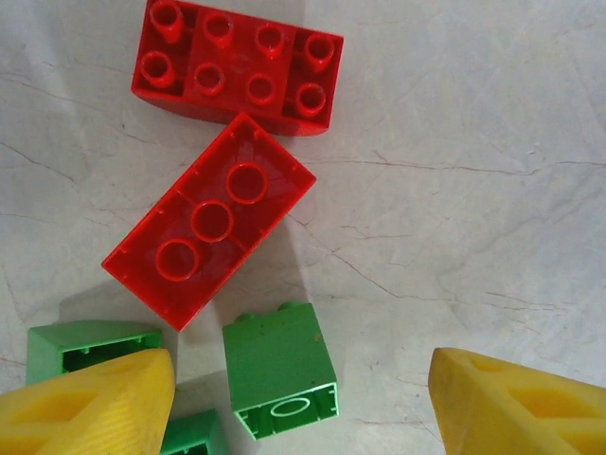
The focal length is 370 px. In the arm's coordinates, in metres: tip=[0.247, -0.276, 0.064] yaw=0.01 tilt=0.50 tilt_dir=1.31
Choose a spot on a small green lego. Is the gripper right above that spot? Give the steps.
Small green lego: pixel (281, 370)
Where the gripper would land: (289, 344)
Error right in the image ≈ -0.003 m
Error up in the image ≈ -0.007 m
Image right, in the arm's axes = (cos(yaw), sin(yaw)) = (cos(0.01), sin(0.01)) = (1.000, 0.010)
Image up, in the arm's axes = (-sin(yaw), cos(yaw)) = (-0.010, 1.000)
Move = error right × image right + error up × image up = -0.003 × (1.000, 0.010) + (-0.007) × (-0.010, 1.000) = (-0.003, -0.007) m
Target = tip + move = (0.247, -0.276) + (-0.003, -0.007) = (0.244, -0.283) m
Distance to move = √((-0.003)² + (-0.007)²) = 0.008 m
Lined up (within 0.02 m)? 0.008 < 0.02, so yes
